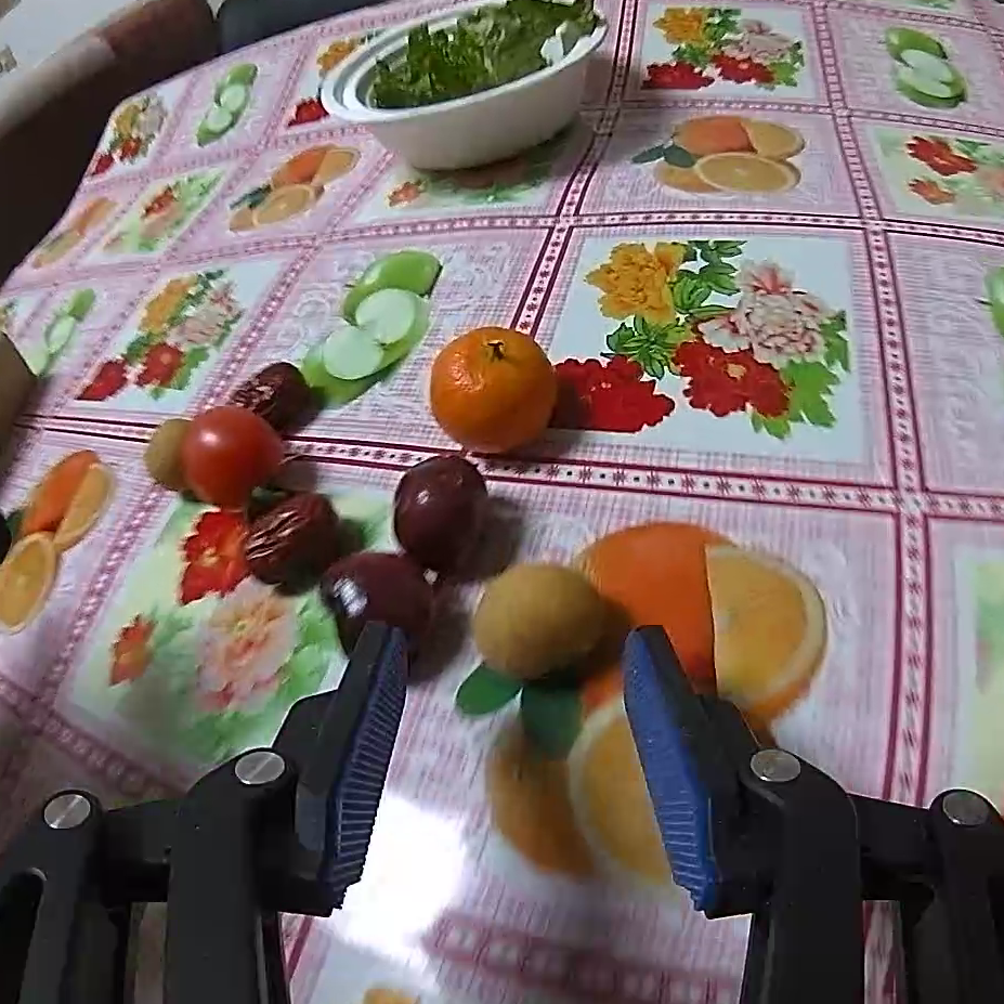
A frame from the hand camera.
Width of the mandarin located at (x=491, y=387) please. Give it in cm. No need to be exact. around 4 cm
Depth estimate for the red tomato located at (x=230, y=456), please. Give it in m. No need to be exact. around 0.19 m
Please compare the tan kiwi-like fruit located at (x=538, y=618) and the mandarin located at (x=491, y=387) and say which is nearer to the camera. the tan kiwi-like fruit
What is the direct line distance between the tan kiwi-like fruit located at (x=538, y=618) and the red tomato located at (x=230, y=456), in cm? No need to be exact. around 11 cm
